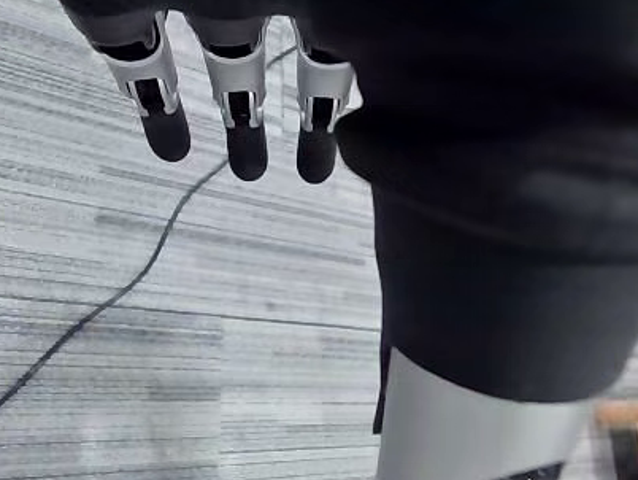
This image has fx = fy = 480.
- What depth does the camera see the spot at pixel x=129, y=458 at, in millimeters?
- 575 mm.
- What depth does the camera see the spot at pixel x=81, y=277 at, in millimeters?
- 602 mm.
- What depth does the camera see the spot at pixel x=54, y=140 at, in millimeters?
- 631 mm.
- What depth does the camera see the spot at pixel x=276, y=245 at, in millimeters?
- 721 mm.
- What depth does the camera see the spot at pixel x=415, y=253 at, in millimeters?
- 64 mm.
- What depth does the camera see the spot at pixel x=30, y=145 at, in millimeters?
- 617 mm.
